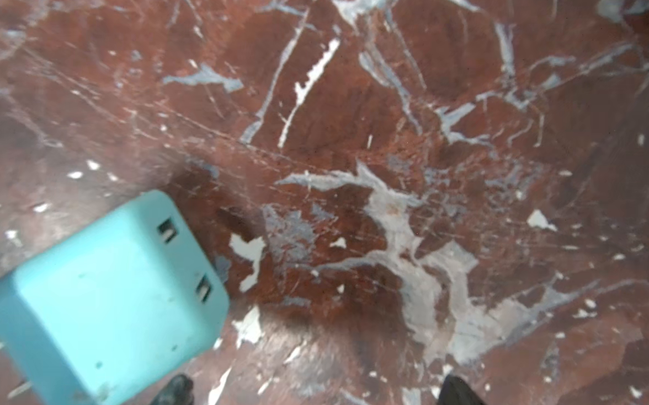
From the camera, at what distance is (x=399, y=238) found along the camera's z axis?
116mm

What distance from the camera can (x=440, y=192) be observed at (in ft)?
0.374

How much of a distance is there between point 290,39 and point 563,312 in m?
0.116

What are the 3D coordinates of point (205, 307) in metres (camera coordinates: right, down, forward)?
(-0.032, 0.026, 0.099)

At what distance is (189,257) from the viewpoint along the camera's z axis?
102mm

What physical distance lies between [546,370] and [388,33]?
0.113 m

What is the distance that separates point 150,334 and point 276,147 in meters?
0.057

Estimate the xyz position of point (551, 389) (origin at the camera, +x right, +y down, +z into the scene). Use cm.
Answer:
(7.5, 5.8, 13.0)

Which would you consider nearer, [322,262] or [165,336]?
[165,336]

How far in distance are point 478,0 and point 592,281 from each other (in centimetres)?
8.9

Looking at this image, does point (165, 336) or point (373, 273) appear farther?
point (373, 273)

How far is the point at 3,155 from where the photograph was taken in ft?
0.345

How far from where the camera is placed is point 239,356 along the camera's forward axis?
122mm

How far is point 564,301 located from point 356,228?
7.1 centimetres

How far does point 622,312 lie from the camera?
0.126 metres

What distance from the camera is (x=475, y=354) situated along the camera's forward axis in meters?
0.126

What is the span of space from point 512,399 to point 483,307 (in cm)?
3.3

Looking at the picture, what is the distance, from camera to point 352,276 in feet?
0.388

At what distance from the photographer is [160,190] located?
0.110 meters

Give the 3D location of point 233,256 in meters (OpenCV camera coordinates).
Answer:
(-0.028, 0.015, 0.115)
